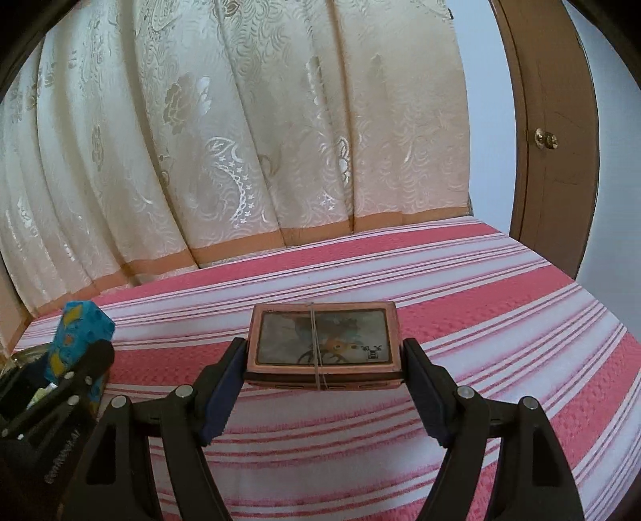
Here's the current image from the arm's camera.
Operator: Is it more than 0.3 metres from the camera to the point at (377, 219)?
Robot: yep
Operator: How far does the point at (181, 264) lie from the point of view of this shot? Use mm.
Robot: It's about 380 millimetres away.
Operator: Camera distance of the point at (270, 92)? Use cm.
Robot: The point at (270, 92) sits about 29.8 centimetres away.
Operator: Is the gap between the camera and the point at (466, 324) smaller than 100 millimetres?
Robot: nope
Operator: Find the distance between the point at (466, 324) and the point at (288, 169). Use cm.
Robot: Straight line: 34.0 centimetres.
